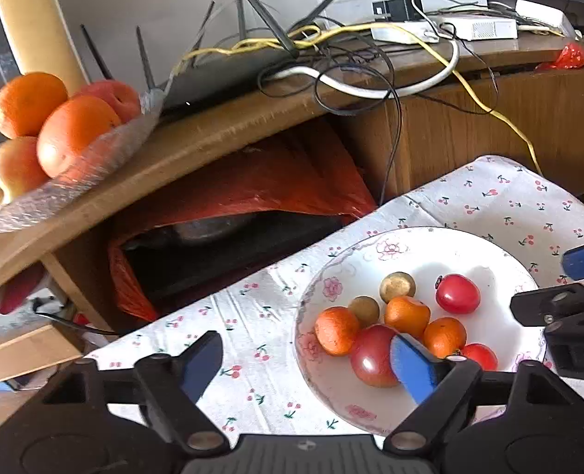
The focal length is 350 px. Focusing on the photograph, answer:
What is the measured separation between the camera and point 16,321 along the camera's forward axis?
0.307 m

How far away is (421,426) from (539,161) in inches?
18.91

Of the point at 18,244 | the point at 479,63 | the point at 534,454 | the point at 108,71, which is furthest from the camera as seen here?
the point at 108,71

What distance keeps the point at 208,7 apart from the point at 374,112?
389mm

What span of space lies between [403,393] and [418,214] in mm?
186

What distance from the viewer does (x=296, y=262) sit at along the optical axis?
0.327 m

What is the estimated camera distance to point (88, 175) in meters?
0.252

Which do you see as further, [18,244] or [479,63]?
[479,63]

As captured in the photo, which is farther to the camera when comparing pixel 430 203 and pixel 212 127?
pixel 430 203

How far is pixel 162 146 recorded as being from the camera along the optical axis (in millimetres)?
303

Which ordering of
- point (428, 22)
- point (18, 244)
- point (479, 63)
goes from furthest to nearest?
point (428, 22)
point (479, 63)
point (18, 244)

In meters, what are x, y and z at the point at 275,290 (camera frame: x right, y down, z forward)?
(-0.015, 0.048, 0.309)

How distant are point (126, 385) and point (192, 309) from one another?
237mm

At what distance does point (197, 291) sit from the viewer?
42.7 cm

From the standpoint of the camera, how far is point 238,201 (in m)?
0.368

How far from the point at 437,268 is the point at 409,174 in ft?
0.468

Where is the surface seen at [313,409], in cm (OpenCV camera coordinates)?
(1.4, 11.9, 21.7)

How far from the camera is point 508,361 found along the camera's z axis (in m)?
0.184

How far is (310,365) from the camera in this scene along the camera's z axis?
8.51 inches

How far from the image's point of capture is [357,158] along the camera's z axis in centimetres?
52.6

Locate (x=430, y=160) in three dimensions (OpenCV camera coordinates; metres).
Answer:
(0.156, -0.089, 0.363)

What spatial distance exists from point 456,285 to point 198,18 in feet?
1.974

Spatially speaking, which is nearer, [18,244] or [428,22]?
[18,244]
